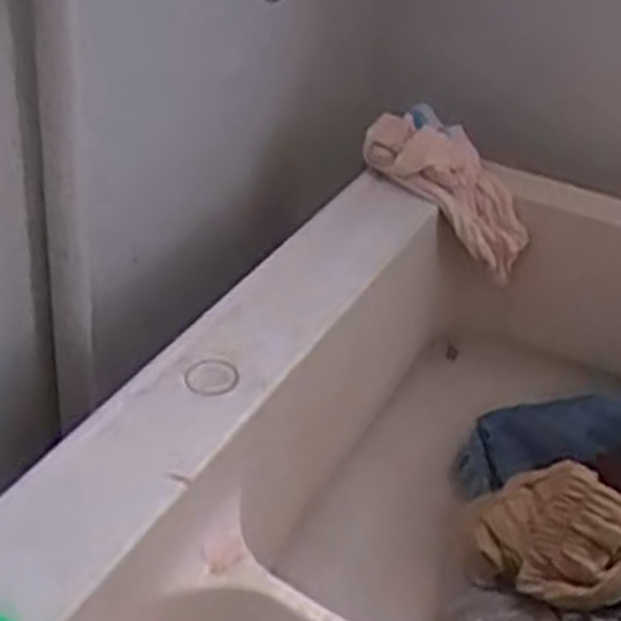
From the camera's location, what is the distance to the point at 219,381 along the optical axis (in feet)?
2.176

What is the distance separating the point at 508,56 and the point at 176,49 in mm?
475

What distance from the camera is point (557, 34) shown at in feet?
3.497

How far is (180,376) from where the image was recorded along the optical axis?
66.0 cm

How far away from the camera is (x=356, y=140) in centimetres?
99.5

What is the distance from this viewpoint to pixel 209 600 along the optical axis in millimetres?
607

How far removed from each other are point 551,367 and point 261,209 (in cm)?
32.0

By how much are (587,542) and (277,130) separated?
0.440m

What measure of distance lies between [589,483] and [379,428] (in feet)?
0.675

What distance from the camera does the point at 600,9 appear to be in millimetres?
1076

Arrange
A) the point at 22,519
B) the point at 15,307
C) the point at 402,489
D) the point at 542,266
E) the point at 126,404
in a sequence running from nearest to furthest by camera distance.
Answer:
the point at 22,519, the point at 126,404, the point at 15,307, the point at 402,489, the point at 542,266

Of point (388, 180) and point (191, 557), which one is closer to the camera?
point (191, 557)

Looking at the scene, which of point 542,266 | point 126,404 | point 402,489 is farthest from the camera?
point 542,266

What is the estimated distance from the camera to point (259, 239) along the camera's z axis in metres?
1.002

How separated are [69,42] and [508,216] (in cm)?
44.2

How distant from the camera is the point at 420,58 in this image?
0.976m

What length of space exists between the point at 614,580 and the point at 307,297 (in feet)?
0.942

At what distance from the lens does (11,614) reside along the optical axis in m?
0.511

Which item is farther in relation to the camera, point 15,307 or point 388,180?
point 388,180

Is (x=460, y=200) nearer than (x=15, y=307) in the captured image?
No

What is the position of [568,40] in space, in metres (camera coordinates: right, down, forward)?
(0.288, -0.302, 1.083)

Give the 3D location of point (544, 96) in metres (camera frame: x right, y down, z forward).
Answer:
(0.268, -0.245, 1.116)

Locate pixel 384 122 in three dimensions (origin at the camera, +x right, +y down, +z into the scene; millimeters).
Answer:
(67, -168, 884)
